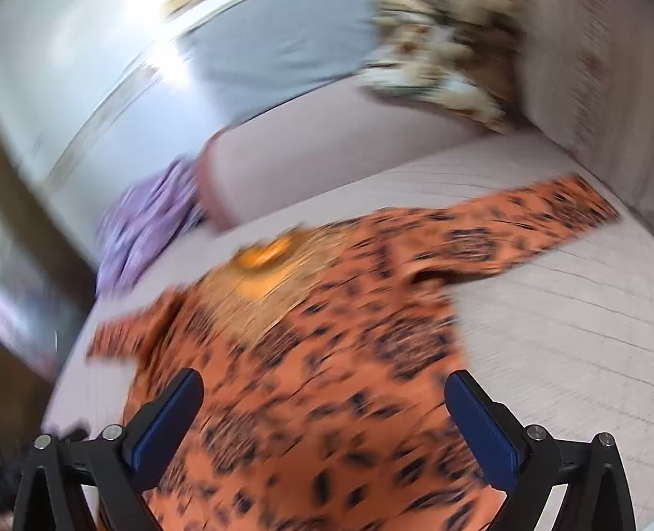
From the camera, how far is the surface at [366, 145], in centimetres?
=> 60.0
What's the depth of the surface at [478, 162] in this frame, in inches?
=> 18.9
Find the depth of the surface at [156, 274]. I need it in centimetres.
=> 65.2
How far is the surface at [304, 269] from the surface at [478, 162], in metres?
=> 0.388
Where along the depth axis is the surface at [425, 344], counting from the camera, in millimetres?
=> 258
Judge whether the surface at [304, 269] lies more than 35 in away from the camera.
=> No
